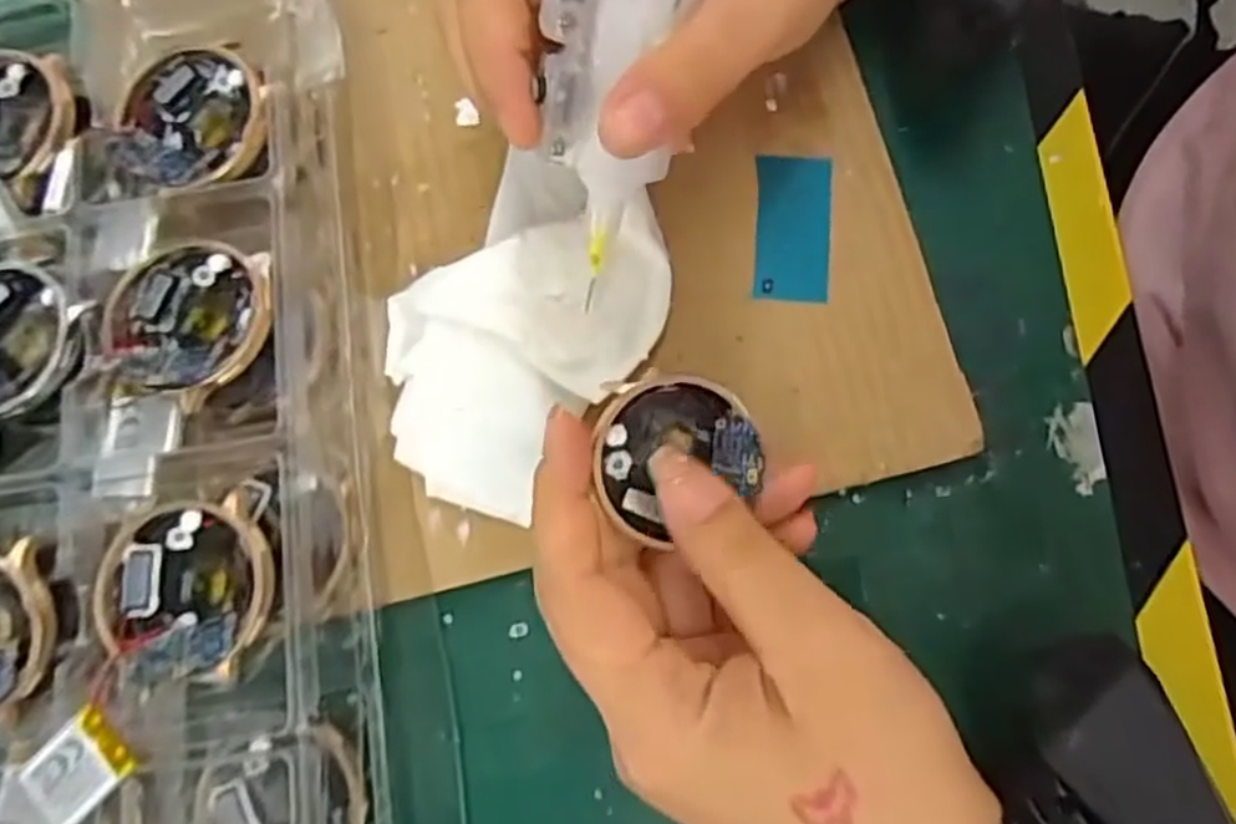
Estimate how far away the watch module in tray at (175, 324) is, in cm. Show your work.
Opposite edges: (100, 324), (271, 324)
Actual size ≈ 4.7 cm
Apparent size = 271 - 100 = 171 px
Focal length ≈ 880 px
Distance from the camera = focal length · actual size / apparent size = 880 · 4.7 / 171 = 24.2 cm
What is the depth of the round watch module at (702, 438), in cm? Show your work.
Opposite edges: (667, 377), (667, 550)
Actual size ≈ 4.4 cm
Apparent size = 550 - 377 = 173 px
Distance from the camera = focal length · actual size / apparent size = 880 · 4.4 / 173 = 22.4 cm
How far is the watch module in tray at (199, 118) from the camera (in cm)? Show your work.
Opposite edges: (117, 120), (265, 120)
Actual size ≈ 4.3 cm
Apparent size = 265 - 117 = 148 px
Distance from the camera = focal length · actual size / apparent size = 880 · 4.3 / 148 = 25.6 cm
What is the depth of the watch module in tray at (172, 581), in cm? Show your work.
Opposite edges: (91, 591), (275, 591)
Actual size ≈ 4.8 cm
Apparent size = 275 - 91 = 184 px
Distance from the camera = focal length · actual size / apparent size = 880 · 4.8 / 184 = 23.0 cm
